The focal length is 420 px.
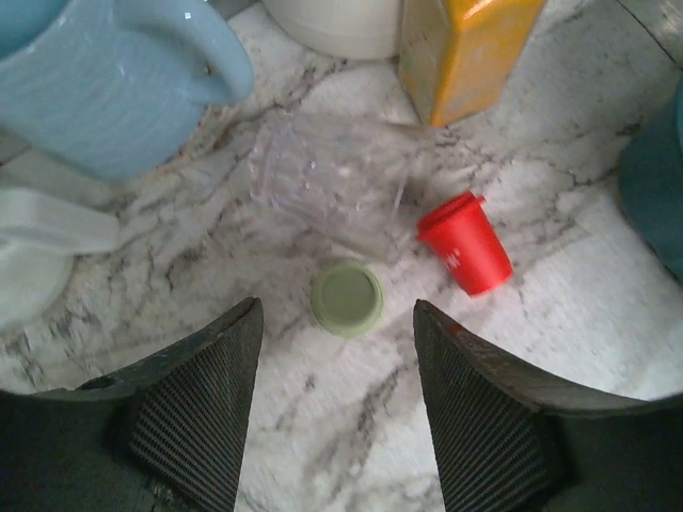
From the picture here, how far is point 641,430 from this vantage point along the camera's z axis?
40 mm

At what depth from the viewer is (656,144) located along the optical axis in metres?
0.169

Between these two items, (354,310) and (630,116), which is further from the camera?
(630,116)

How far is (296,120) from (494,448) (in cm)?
16.1

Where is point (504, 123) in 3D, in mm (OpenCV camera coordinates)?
(87, -72, 223)

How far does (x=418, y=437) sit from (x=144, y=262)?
16.8 centimetres

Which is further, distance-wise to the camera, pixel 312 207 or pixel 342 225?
pixel 342 225

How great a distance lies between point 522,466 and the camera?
61 mm

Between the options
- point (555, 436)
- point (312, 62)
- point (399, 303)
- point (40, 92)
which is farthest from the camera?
point (312, 62)

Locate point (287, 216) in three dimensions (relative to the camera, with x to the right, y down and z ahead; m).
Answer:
(-0.028, -0.022, 0.223)

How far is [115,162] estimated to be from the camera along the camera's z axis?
20.8 centimetres

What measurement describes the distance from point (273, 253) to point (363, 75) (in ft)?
0.368

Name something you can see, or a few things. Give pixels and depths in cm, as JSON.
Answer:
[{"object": "blue mug", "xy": [107, 75], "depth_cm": 16.9}, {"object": "marble table", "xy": [320, 448], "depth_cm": 20.0}, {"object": "orange bottle", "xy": [470, 48], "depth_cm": 16.1}, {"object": "red capsule", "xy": [464, 243], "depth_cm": 18.4}, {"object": "green capsule", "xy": [346, 300], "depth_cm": 17.2}]

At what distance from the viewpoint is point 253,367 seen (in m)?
0.133

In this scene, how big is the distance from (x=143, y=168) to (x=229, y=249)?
62 millimetres

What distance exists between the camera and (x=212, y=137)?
23.0 cm

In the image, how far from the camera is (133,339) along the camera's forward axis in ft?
0.714

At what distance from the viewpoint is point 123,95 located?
0.591 feet
